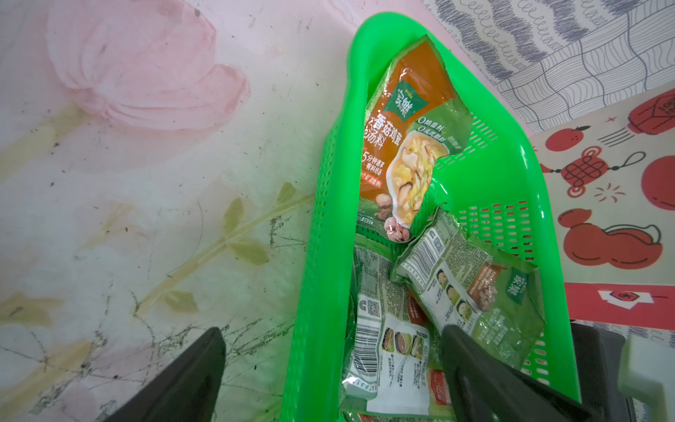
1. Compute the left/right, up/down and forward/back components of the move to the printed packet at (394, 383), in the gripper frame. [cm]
It's 4.9 cm right, 11.4 cm down and 4.5 cm forward.
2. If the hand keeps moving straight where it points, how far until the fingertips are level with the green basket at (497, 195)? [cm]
Close to 18.9 cm.
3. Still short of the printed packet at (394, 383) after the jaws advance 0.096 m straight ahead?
No
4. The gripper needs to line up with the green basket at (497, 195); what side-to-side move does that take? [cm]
Maybe 19.3 cm right.
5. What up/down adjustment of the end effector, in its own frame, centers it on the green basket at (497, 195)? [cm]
The TCP, moving up or down in the gripper's own frame to center on the green basket at (497, 195), needs to go 2.7 cm down.
